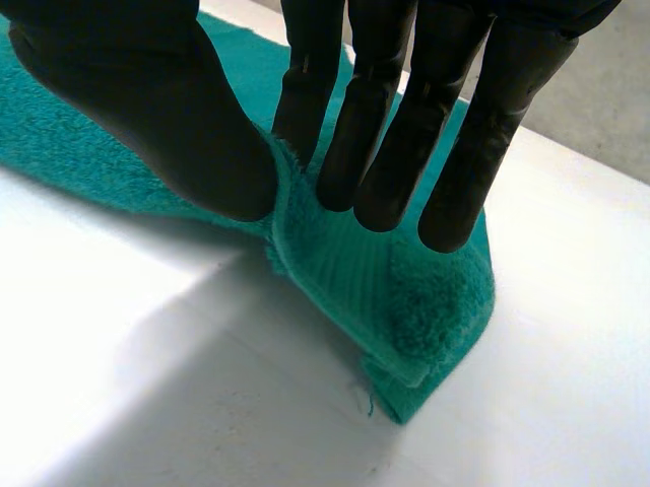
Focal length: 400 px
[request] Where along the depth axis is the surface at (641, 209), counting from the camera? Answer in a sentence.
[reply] The camera is 45.3 cm from the surface at (641, 209).
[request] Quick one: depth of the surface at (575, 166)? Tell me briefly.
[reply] 49.2 cm.
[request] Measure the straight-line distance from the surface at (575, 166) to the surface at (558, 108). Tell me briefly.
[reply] 8.8 cm
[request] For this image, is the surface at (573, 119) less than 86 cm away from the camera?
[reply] yes
